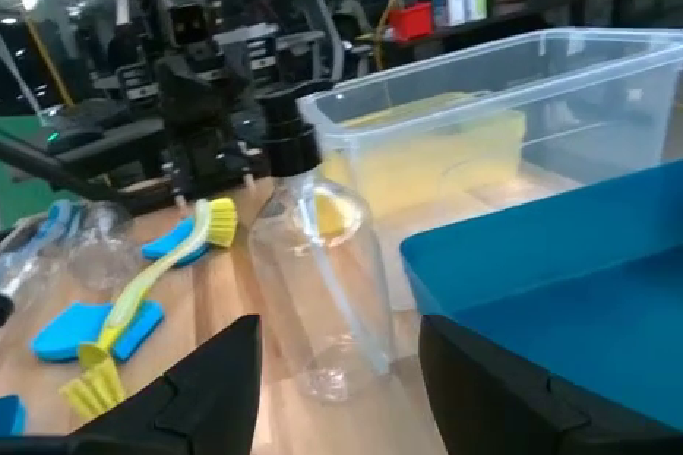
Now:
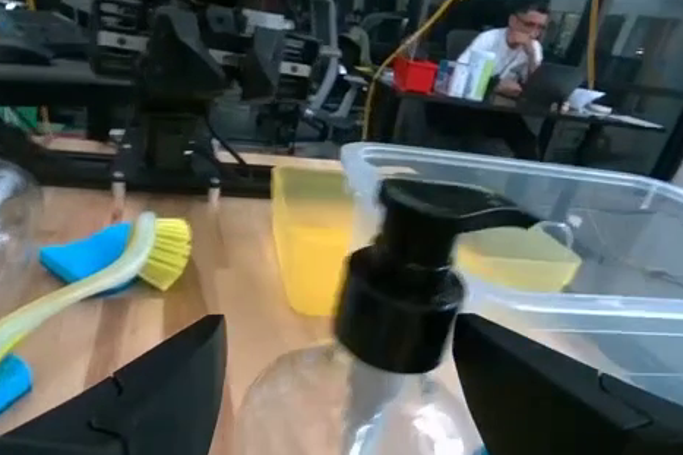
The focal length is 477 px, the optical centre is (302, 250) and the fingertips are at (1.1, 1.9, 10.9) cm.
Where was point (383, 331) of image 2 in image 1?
[285, 157]
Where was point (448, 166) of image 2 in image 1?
[388, 80]
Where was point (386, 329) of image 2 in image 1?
[286, 155]
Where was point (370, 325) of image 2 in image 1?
[279, 156]
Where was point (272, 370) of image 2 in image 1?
[261, 212]
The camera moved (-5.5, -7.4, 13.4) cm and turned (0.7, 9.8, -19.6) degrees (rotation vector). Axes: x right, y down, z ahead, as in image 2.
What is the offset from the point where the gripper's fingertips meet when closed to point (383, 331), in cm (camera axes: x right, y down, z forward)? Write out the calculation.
Same point in image 1: (285, 157)
Lens distortion: small
Without the rotation = (285, 157) rotated by (-0.7, -9.8, 19.6) degrees = (236, 147)
Disparity in y = 147 − 331 = -184 px
Pixels from centre = 147 − 250 = -103 px
Depth = (focal length × move down − pixels from centre × move ahead) ÷ disparity = (477 × (-7.4) − (-103) × 13.4) ÷ (-184) = (-3529.8 − (-1380.2)) ÷ (-184) = -2149.6 ÷ (-184) = 11.7 cm
Right of the camera = (x − centre x) × depth ÷ focal length = (383 − 302) × 11.7 ÷ 477 = 2.0 cm
Down from the camera = (y − centre y) × depth ÷ focal length = (331 − 250) × 11.7 ÷ 477 = 2.0 cm
From the fingertips = (right, down, depth) − fingertips = (2.0, 2.0, 11.7) − (1.1, 1.9, 10.9) = (0.9, 0.1, 0.8) cm
Between the fingers? maybe
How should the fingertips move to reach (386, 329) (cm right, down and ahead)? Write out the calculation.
Same point in image 1: (286, 155)
Lens distortion: small
Without the rotation = (286, 155) rotated by (-0.7, -9.8, 19.6) degrees = (237, 146)
Disparity in y = 146 − 329 = -183 px
Pixels from centre = 146 − 250 = -104 px
Depth = (focal length × move down − pixels from centre × move ahead) ÷ disparity = (477 × (-7.4) − (-104) × 13.4) ÷ (-183) = (-3529.8 − (-1393.6)) ÷ (-183) = -2136.2 ÷ (-183) = 11.7 cm
Right of the camera = (x − centre x) × depth ÷ focal length = (386 − 302) × 11.7 ÷ 477 = 2.1 cm
Down from the camera = (y − centre y) × depth ÷ focal length = (329 − 250) × 11.7 ÷ 477 = 1.9 cm
From the fingertips = (right, down, depth) − fingertips = (2.1, 1.9, 11.7) − (1.1, 1.9, 10.9) = (1.0, 0.0, 0.8) cm
Between the fingers? maybe
